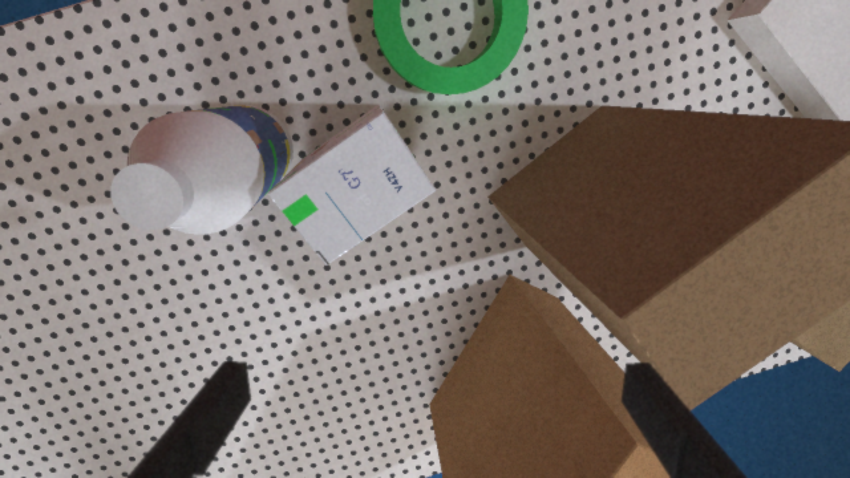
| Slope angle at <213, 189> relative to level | 60 degrees |
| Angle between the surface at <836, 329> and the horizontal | 0 degrees |
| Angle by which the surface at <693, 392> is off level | 0 degrees |
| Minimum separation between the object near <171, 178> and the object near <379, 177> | 0.9 centimetres |
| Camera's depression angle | 71 degrees |
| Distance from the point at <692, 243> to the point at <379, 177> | 15.2 centimetres |
